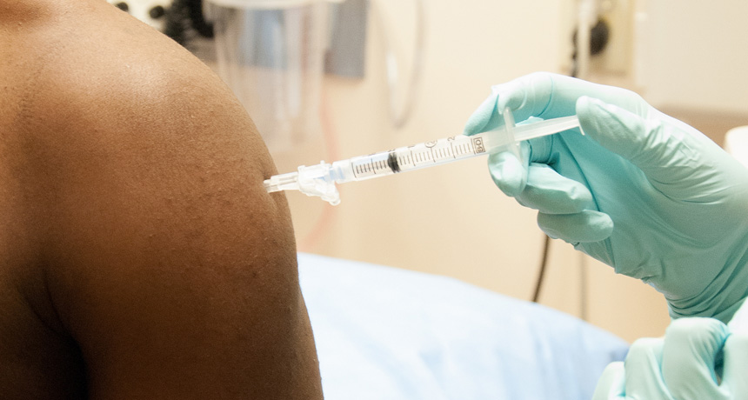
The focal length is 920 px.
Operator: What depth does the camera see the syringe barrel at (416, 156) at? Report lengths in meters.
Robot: Approximately 0.389m.
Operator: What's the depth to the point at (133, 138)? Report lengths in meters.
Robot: Approximately 0.319m.
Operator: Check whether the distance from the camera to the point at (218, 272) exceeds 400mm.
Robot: no
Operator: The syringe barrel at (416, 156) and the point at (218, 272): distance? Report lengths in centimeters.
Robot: They're about 10.7cm apart.
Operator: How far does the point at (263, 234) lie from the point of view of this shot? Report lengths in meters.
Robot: Close to 0.329m.
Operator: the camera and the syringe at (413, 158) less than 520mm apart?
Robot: yes
